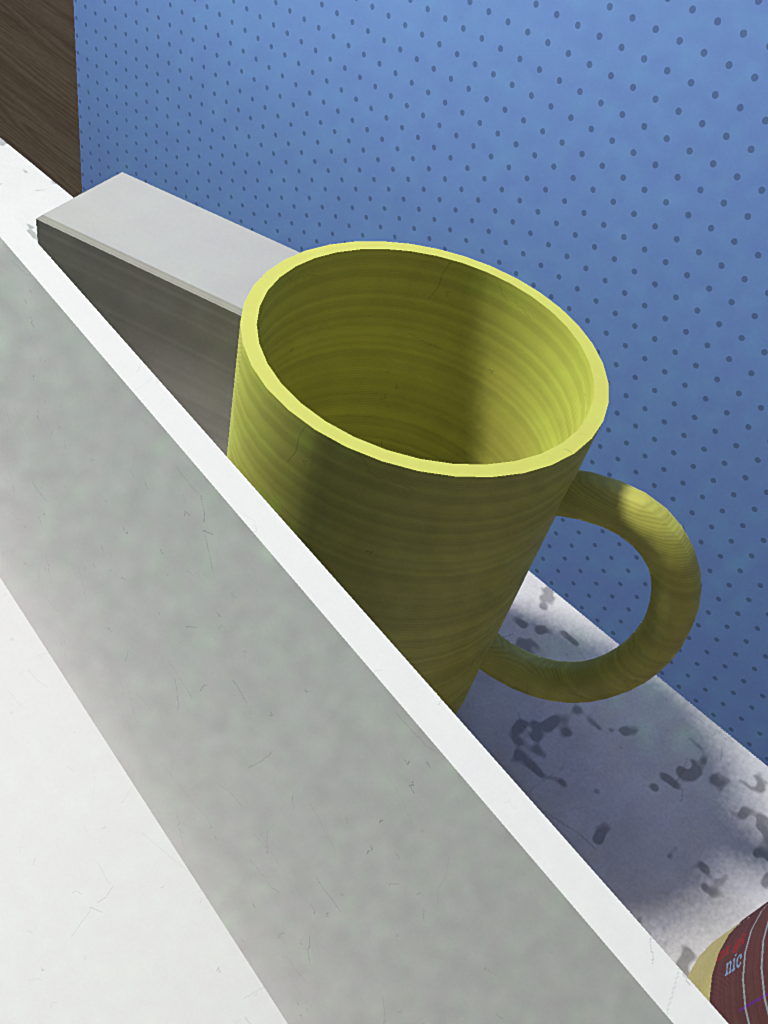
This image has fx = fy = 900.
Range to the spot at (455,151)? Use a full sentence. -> The distance from the camera to the spot at (455,151) is 38.6 cm.
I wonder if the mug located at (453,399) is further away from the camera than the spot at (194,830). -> Yep
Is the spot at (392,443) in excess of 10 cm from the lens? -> Yep
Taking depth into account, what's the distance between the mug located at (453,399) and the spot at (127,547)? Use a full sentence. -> The direct distance between the mug located at (453,399) and the spot at (127,547) works out to 10.2 cm.
